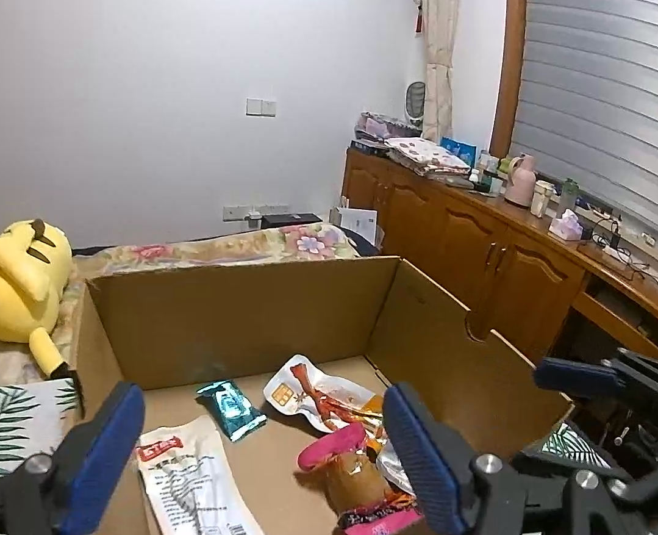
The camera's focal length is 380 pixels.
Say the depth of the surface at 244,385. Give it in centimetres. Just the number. 34.8
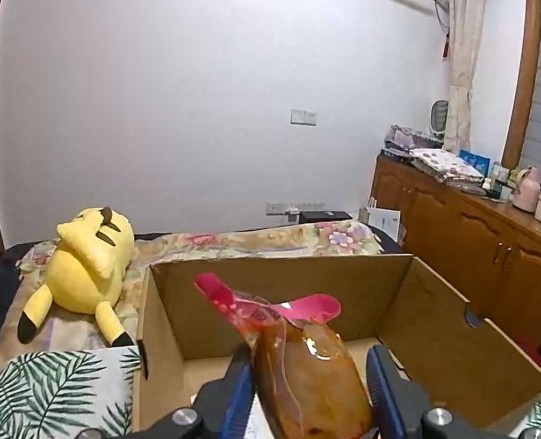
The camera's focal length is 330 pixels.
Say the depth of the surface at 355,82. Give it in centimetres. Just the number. 196.9
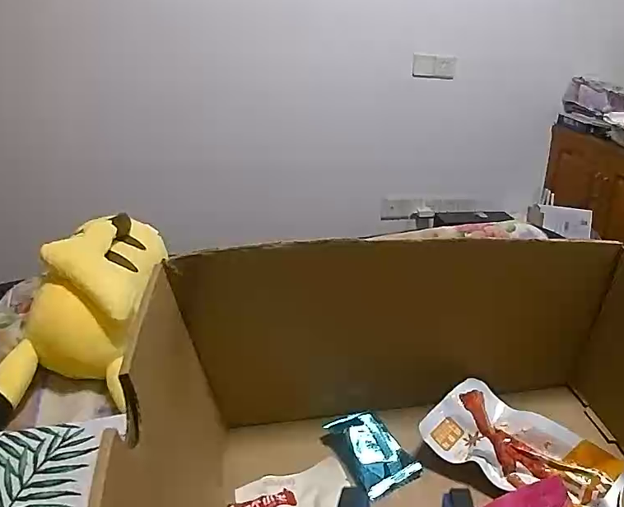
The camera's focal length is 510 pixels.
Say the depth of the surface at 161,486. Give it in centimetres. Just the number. 17.8
